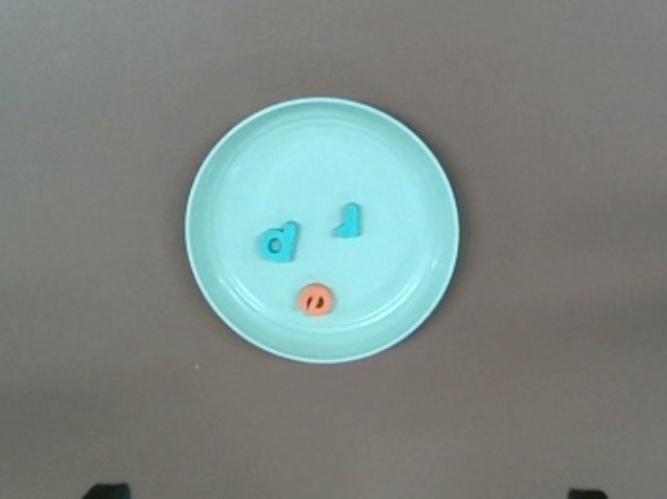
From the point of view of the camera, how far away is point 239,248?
568mm

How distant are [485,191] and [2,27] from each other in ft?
1.210

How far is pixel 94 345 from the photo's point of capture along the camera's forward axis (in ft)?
1.988

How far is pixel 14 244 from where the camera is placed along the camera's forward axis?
58.9 cm

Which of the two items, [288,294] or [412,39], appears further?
[288,294]

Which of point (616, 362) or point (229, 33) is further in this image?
point (616, 362)

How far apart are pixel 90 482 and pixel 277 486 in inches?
6.14

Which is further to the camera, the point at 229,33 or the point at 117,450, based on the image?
the point at 117,450

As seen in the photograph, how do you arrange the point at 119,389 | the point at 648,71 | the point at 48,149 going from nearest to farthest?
1. the point at 648,71
2. the point at 48,149
3. the point at 119,389

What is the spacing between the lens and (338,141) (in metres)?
0.543

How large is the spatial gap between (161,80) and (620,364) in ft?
1.367

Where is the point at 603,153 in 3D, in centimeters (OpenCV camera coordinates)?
(20.2, -7.2, 53.5)

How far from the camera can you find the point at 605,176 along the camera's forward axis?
53.9 cm

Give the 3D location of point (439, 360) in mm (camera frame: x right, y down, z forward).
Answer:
(85, 89, 587)

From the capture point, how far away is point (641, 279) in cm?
55.7

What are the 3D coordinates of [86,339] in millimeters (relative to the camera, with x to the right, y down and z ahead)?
(-194, 71, 605)

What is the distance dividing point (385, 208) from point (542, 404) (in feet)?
0.680

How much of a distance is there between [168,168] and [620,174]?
33.9cm

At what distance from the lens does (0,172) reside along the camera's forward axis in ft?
1.886

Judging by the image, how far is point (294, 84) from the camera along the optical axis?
54.1 centimetres

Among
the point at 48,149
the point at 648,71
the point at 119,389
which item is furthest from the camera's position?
the point at 119,389

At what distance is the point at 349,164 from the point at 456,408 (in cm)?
21.7

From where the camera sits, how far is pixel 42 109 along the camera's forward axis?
560mm
